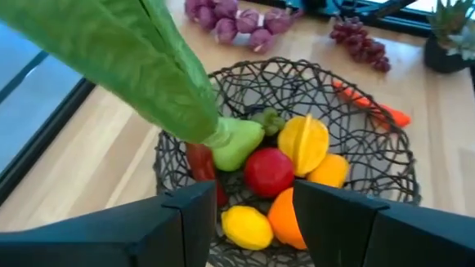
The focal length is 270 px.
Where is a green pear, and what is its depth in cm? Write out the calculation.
Pixel: (247, 131)
Opposite edges: (230, 170), (243, 120)
Apparent span = sqrt((243 - 230)**2 + (170 - 120)**2) = 52 px
True span ~ 7.4 cm
Distance = focal length * true span / apparent span = 270 * 7.4 / 52 = 38.4 cm
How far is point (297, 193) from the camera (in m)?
0.108
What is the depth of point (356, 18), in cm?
58.5
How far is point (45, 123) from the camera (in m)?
0.439
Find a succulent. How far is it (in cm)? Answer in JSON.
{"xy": [470, 44], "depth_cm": 48.0}
